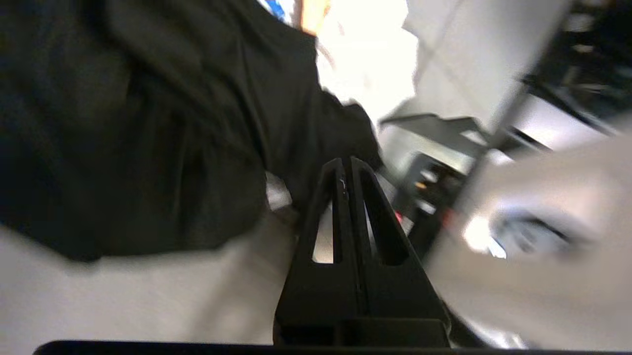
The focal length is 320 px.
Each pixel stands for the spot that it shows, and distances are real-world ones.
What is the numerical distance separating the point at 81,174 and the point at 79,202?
2.4 centimetres

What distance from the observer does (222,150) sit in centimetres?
35.1

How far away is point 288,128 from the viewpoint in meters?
0.378

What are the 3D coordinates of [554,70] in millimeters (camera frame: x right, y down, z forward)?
(293, -137, 397)

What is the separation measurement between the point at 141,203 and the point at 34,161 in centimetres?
9.0

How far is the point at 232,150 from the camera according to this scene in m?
0.359

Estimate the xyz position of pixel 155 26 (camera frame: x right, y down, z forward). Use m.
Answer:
(-0.144, -0.138, 0.286)

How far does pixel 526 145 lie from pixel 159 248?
0.420 meters

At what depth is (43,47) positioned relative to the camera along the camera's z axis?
25.7 centimetres

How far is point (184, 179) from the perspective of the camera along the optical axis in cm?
31.7

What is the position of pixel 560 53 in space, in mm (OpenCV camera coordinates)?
(305, -161, 401)

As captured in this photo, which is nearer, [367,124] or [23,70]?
[23,70]

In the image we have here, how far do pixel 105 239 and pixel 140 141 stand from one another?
3.79 inches

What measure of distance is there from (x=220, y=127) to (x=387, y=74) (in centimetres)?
22.3

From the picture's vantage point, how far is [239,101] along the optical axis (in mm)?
346

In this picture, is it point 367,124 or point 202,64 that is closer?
point 202,64

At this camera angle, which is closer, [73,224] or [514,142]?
[73,224]

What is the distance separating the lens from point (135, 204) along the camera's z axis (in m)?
0.284

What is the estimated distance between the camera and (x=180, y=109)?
1.055 feet

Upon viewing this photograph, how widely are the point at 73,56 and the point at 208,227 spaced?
0.191 metres

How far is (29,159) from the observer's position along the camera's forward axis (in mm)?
267
